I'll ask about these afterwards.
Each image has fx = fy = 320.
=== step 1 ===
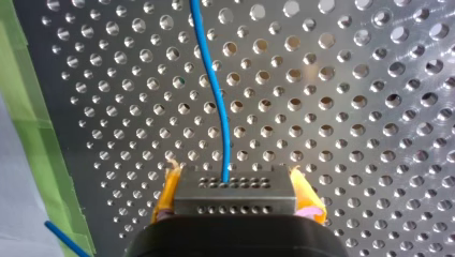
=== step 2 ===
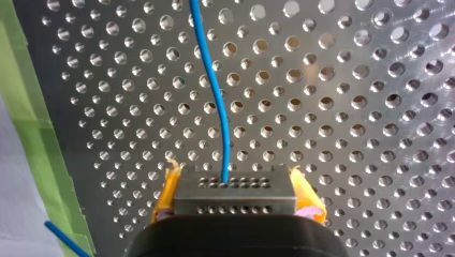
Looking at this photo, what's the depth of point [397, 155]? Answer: 0.220 meters
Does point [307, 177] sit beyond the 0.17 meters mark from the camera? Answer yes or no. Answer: Yes
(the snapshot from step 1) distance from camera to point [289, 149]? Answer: 0.235 meters
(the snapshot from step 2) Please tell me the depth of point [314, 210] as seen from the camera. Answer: 0.111 meters
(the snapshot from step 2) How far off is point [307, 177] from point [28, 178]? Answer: 0.261 meters
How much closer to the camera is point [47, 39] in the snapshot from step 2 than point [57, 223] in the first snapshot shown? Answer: 0.096 meters
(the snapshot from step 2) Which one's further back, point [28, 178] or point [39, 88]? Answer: Point [28, 178]
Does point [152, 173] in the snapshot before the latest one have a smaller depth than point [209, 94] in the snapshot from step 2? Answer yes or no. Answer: No
